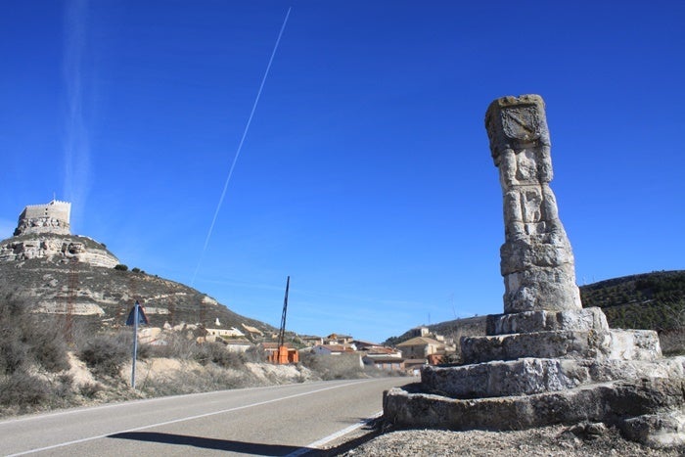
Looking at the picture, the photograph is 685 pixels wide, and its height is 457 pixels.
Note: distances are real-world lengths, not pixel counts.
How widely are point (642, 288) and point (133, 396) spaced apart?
95.1 ft

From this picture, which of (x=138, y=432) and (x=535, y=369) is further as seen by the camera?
(x=138, y=432)

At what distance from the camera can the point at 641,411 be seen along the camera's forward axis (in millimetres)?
4496

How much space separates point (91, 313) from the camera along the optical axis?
41.1m

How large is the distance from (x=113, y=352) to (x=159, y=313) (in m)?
30.6

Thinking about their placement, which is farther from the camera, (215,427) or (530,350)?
(215,427)

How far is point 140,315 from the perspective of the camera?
15.9m

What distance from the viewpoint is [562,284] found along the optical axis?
654 cm

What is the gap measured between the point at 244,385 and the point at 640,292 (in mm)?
22982

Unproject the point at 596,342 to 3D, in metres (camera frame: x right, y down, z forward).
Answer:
(2.75, 1.23, 5.67)

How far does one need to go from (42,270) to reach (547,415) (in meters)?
59.7

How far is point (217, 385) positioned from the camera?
19469mm

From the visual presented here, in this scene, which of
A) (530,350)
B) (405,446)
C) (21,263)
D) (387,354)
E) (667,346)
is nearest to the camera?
(405,446)

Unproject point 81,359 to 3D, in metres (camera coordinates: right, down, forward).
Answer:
(-7.54, 3.79, 15.16)

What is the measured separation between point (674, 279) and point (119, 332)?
2894cm

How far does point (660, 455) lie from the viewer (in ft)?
13.1

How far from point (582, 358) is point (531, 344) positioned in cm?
55

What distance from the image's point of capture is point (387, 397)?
19.7 ft

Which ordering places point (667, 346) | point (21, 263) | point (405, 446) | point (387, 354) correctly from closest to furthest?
point (405, 446) < point (667, 346) < point (21, 263) < point (387, 354)

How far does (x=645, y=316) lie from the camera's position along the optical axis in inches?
834

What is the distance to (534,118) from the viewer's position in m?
7.29

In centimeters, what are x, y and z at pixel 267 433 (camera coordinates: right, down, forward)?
(-114, 311, 798)

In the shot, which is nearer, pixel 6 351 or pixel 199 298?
pixel 6 351
